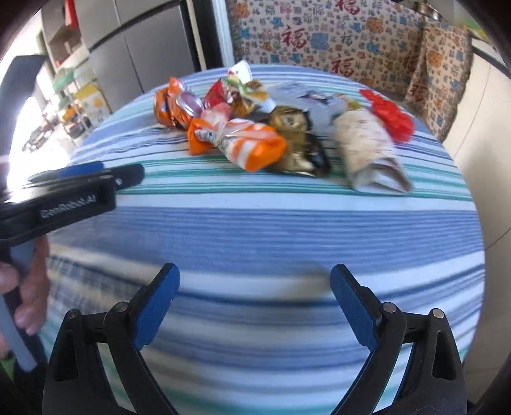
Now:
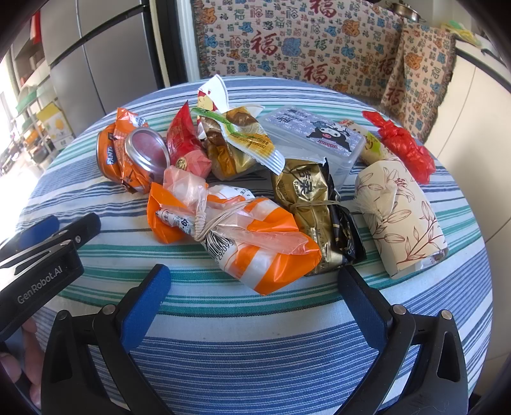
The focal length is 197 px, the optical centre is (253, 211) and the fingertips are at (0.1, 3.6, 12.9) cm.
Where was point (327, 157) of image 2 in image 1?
[310, 108]
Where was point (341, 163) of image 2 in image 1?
[319, 112]
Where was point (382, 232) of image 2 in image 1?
[343, 152]
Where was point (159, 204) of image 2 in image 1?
[196, 125]
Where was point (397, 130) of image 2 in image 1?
[383, 101]
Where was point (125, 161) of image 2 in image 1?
[176, 108]
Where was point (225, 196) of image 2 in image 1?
[237, 121]
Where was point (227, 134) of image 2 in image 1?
[243, 92]
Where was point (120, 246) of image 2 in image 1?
[164, 159]
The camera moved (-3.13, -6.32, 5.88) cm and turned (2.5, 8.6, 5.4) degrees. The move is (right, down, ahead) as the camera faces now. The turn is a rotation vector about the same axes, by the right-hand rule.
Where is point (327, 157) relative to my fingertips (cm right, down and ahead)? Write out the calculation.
Same point in image 1: (310, 108)
Lens distortion: large, but it mostly cancels out here
Without the rotation = (310, 108) rotated by (-2.5, -8.6, -5.4) degrees = (269, 118)
Parallax in x = 269 - 327 = -58 px
Pixels from centre = 269 - 253 = 16 px
Depth = (focal length * move right - pixels from centre * move ahead) / parallax = (197 * (-3.13) - 16 * 5.88) / (-58) = (-616.61 - 94.08) / (-58) = -710.69 / (-58) = 12.3 cm
Right of the camera ~ 5.0 cm
Down from the camera ~ -3.7 cm
From the fingertips = (right, down, depth) - fingertips = (5.0, -3.7, 12.3) - (0.1, 3.6, 12.9) = (4.9, -7.3, -0.6) cm
Would the fingertips close on that exact spot? no
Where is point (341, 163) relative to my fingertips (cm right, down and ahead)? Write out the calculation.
Same point in image 1: (319, 112)
Lens distortion: large, but it mostly cancels out here
Without the rotation = (319, 112) rotated by (-2.5, -8.6, -5.4) degrees = (278, 122)
Parallax in x = 278 - 341 = -63 px
Pixels from centre = 278 - 253 = 25 px
Depth = (focal length * move right - pixels from centre * move ahead) / parallax = (197 * (-3.13) - 25 * 5.88) / (-63) = (-616.61 - 147) / (-63) = -763.61 / (-63) = 12.1 cm
Right of the camera ~ 6.0 cm
Down from the camera ~ -3.2 cm
From the fingertips = (right, down, depth) - fingertips = (6.0, -3.2, 12.1) - (0.1, 3.6, 12.9) = (5.9, -6.8, -0.8) cm
Would the fingertips close on that exact spot? no
